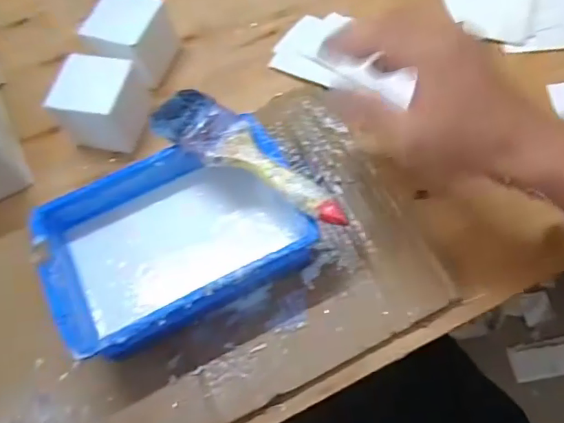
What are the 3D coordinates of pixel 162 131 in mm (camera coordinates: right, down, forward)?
(-97, -66, 428)

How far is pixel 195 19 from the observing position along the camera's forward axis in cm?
59.5

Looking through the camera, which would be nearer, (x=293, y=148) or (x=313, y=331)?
(x=313, y=331)

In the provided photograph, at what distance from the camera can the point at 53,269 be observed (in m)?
0.400

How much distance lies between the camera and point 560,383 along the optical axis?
3.630ft

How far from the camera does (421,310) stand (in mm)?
422

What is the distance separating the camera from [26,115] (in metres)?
0.594

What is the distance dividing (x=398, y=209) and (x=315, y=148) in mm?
100

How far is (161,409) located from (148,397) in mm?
14

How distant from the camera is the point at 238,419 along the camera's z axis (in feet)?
1.326

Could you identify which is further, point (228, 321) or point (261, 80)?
point (261, 80)

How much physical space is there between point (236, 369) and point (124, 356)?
0.088m

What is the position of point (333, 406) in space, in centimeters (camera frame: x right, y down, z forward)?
(5.7, 21.1, 56.8)

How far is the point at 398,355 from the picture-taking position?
1.374 ft

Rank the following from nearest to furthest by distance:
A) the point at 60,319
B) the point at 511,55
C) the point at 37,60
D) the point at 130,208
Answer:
the point at 60,319 < the point at 130,208 < the point at 511,55 < the point at 37,60

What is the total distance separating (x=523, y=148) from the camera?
0.327 metres

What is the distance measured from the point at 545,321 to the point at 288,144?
0.906m

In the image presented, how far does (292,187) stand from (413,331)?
15.4cm

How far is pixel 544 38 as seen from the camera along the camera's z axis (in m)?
0.533

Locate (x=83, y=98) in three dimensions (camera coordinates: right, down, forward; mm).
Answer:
(-179, -102, 476)

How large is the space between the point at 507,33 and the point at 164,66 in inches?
14.29

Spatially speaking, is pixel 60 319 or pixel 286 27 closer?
pixel 60 319

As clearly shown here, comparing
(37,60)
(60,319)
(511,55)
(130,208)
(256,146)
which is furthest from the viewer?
(37,60)
